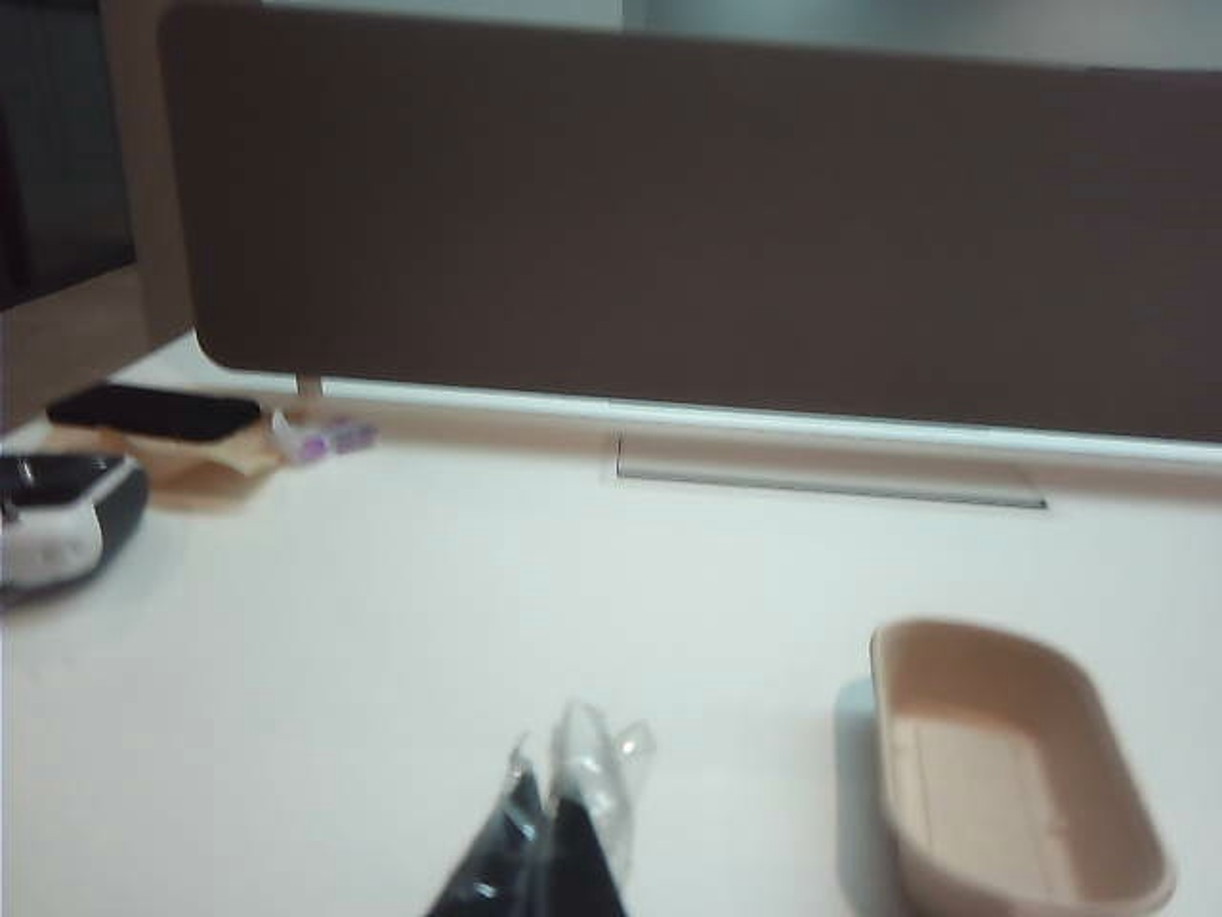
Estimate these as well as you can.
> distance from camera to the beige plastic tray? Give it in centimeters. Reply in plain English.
Somewhere near 44.4 centimetres.
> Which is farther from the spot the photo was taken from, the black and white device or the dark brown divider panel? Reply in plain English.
The dark brown divider panel, I'd say.
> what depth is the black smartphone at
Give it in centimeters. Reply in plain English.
About 81.0 centimetres.
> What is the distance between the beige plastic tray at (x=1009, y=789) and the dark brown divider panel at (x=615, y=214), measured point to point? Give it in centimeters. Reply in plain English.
That's roughly 55.9 centimetres.
